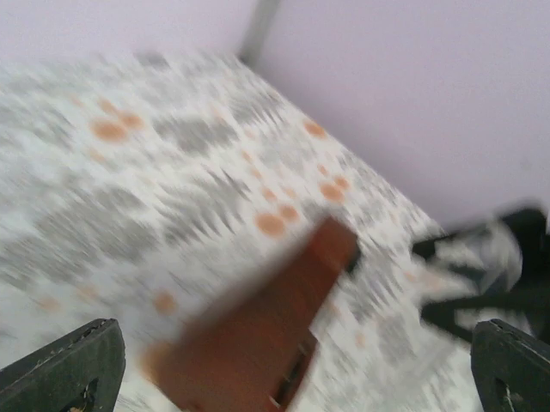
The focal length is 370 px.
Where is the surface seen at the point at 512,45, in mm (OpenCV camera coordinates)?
(363, -245, 546)

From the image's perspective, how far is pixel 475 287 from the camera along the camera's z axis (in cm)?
23.7

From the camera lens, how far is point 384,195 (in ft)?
2.11

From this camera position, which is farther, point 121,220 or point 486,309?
point 121,220

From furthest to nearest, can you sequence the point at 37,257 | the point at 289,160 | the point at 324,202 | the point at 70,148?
the point at 289,160 → the point at 324,202 → the point at 70,148 → the point at 37,257

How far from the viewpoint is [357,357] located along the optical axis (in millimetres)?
394

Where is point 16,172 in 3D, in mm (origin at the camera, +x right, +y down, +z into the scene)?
(-266, -35, 392)

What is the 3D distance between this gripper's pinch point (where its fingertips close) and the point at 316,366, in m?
0.30

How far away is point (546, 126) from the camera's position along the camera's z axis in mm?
554

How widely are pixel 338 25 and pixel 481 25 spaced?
0.821 ft

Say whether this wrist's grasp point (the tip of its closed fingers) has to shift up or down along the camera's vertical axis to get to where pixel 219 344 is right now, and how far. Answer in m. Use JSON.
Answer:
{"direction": "down", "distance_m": 0.055}

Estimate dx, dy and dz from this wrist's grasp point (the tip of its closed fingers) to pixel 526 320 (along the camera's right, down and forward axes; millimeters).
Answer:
(109, 18, 69)

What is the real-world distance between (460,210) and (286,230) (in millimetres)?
385

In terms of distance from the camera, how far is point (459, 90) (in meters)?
0.61

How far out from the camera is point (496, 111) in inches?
23.18

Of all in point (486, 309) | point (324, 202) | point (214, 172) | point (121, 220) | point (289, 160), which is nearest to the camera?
point (486, 309)

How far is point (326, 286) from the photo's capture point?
197mm

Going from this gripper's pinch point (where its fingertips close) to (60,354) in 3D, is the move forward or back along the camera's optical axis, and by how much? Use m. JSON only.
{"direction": "back", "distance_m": 0.021}

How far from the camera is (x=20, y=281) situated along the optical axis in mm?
319

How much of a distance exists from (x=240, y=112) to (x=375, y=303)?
0.39 metres

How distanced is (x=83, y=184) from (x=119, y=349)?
36.3cm

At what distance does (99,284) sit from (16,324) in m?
0.07

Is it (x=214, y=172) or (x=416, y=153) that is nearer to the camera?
(x=214, y=172)

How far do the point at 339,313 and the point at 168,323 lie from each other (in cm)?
19.1

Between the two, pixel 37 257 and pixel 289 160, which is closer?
pixel 37 257

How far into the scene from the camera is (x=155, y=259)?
384 mm

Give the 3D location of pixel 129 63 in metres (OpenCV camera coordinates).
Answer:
(-0.237, -0.232, 0.614)
